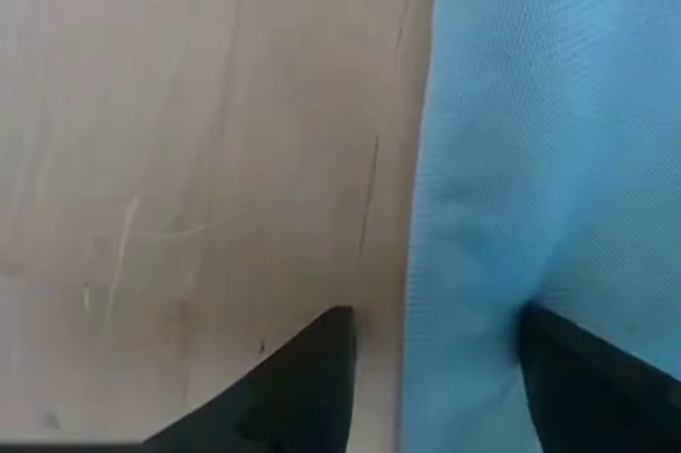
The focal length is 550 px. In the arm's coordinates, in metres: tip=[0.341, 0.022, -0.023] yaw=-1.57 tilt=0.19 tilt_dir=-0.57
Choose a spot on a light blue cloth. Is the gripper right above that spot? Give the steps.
Light blue cloth: at (665, 175)
Spot straight below the gripper: (426, 342)
Error right in the picture ≈ 0.040 m
Error up in the picture ≈ 0.034 m
Picture right, in the arm's axes = (cos(yaw), sin(yaw)) = (cos(-1.57), sin(-1.57)) = (0.001, -1.000)
Picture up, in the arm's axes = (-sin(yaw), cos(yaw)) = (1.000, 0.001)
Move = error right × picture right + error up × picture up = 0.040 × (0.001, -1.000) + 0.034 × (1.000, 0.001) = (0.034, -0.040) m
New position = tip + move = (0.341, 0.022) + (0.034, -0.040) = (0.375, -0.018) m
Length of the move = √(0.034² + (-0.040)²) = 0.052 m
Lined up (within 0.02 m)? 0.052 ≥ 0.02, so no
